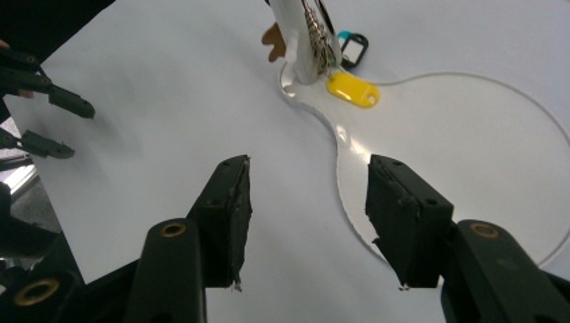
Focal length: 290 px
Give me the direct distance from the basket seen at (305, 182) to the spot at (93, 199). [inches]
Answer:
Not in frame.
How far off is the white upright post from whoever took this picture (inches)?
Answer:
8.5
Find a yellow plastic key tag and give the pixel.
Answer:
(352, 89)
